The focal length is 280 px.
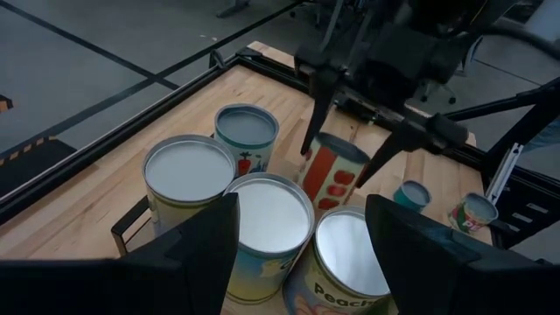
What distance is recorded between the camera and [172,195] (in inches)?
7.26

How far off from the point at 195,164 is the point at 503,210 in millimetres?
872

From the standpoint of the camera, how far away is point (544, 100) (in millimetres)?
591

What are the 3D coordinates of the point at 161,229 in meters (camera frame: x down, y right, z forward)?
(0.058, -0.101, 0.236)

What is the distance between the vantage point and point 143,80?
2192mm

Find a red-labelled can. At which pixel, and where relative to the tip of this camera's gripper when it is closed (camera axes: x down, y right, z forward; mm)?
(331,175), offset (-4, 38, 169)

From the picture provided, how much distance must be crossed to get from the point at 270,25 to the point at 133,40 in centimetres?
155.4

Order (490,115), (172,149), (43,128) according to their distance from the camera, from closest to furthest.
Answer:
1. (172,149)
2. (43,128)
3. (490,115)

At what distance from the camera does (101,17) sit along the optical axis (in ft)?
8.979

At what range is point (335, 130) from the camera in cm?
70.9

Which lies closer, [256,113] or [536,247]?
[256,113]

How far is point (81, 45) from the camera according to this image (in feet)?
7.665

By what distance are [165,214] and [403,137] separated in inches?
8.78

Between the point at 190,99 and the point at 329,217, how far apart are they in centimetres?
56.8

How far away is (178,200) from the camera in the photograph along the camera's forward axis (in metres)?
0.184

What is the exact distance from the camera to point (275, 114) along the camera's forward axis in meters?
0.703

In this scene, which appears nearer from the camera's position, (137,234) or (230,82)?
(137,234)

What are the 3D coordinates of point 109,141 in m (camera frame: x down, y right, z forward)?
(-0.034, -0.312, 0.510)
